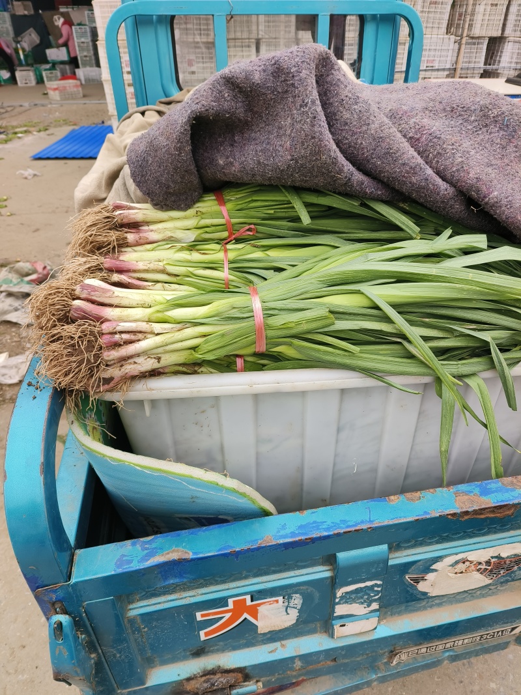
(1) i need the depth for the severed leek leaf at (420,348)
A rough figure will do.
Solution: The depth is 99 cm.
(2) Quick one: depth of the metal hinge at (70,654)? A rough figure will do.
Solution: Around 92 cm.
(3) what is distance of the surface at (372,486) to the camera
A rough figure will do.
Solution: The camera is 114 cm from the surface at (372,486).
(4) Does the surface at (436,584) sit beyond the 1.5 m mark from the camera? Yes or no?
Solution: No
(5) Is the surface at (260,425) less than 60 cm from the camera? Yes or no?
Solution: No
